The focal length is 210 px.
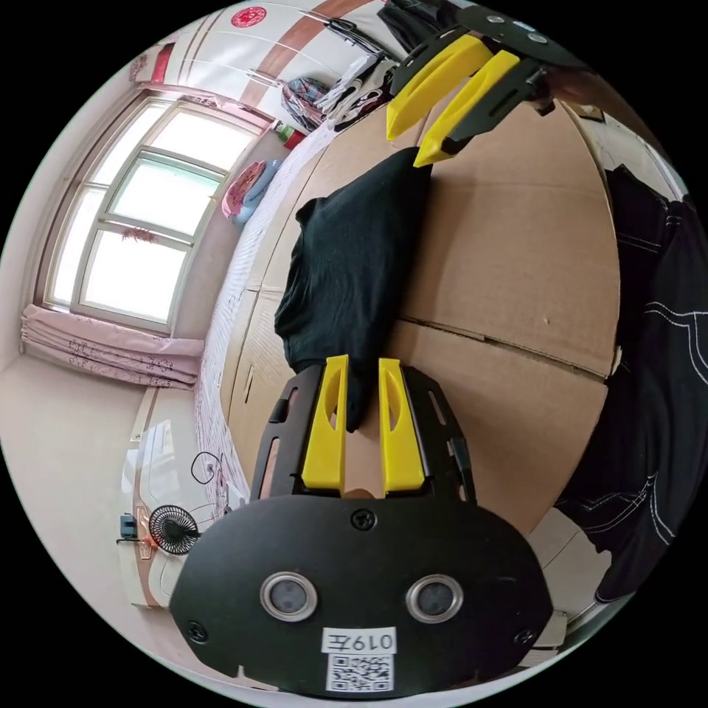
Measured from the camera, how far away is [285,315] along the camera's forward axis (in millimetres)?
334

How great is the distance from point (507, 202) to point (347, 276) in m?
0.196

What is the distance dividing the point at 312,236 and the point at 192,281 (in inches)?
88.82

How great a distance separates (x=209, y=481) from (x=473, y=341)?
1.272 meters

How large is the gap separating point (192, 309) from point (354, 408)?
241.0 cm

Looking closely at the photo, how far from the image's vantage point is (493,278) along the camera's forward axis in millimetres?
145

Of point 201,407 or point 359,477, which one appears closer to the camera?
point 359,477

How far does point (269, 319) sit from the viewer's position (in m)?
0.487

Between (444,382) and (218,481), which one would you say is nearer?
(444,382)

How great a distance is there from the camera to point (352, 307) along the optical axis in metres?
0.234

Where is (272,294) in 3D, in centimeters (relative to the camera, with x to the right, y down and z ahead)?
(-22.6, -17.0, 50.8)

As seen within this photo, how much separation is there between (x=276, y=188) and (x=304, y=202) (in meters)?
1.013

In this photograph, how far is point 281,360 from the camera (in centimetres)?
39.5

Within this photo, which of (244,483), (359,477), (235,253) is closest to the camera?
(359,477)

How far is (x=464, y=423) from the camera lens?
0.150 m

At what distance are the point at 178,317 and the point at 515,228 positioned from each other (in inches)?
101.64

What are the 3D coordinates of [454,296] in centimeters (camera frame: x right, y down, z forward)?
(8.6, -5.6, 16.9)

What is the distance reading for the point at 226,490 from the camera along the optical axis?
0.646 metres

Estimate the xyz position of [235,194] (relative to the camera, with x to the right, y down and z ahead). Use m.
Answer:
(-1.128, -1.516, 1.345)

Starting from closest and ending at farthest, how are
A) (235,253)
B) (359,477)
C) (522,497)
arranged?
(522,497)
(359,477)
(235,253)

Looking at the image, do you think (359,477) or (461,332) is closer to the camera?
(461,332)

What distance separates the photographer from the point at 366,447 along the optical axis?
0.213m

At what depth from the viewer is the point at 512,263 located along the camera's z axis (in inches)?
5.21
